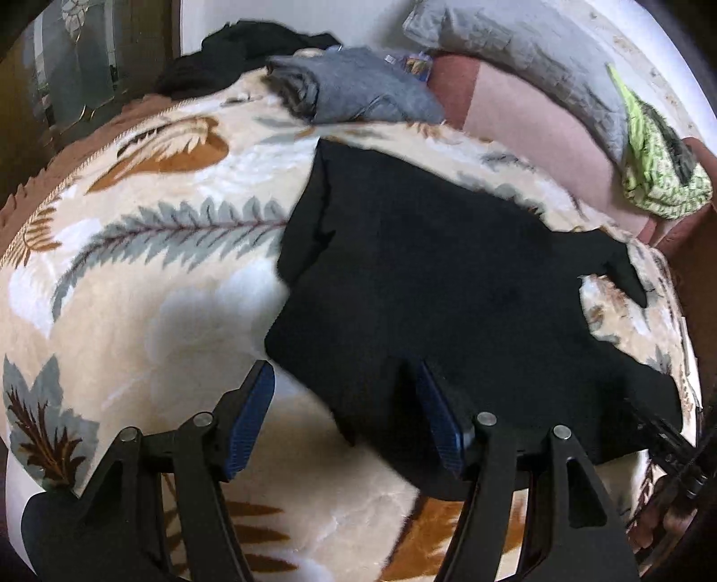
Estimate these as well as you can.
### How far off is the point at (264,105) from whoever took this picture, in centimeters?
That's 30.6cm.

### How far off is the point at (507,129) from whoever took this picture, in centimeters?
That's 42.1cm.

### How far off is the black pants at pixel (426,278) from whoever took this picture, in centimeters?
That's 16.4cm.

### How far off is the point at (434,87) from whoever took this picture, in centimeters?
That's 43.1cm.

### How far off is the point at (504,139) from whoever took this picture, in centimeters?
That's 43.9cm.

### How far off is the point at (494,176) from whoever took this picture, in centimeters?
That's 32.7cm.

